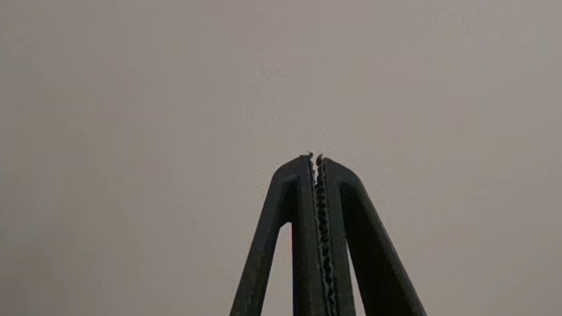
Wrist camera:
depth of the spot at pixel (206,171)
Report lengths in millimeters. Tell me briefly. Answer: The spot at pixel (206,171) sits 396 millimeters from the camera.
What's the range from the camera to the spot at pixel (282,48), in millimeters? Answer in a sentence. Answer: The spot at pixel (282,48) has a depth from the camera of 334 millimeters.
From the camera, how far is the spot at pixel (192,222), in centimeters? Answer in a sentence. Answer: The estimated depth of the spot at pixel (192,222) from the camera is 43.2 centimeters.
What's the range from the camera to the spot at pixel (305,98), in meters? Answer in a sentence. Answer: From the viewpoint of this photo, the spot at pixel (305,98) is 0.355 meters away.
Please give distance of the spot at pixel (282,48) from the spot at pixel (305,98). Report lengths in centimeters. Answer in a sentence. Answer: The 3D distance between the spot at pixel (282,48) and the spot at pixel (305,98) comes to 3.7 centimeters.
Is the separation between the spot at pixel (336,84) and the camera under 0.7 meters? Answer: Yes
